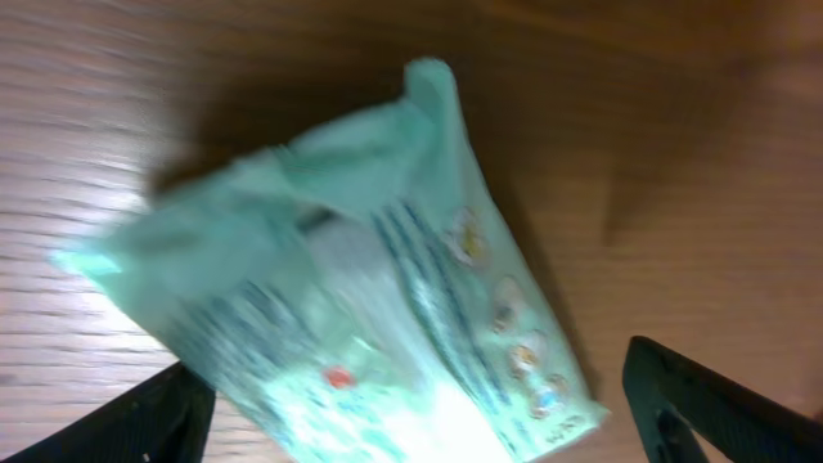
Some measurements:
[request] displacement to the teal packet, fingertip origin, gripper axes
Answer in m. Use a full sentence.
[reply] To touch the teal packet, the robot must shift its gripper 0.016 m to the left, 0.030 m up and 0.003 m back.
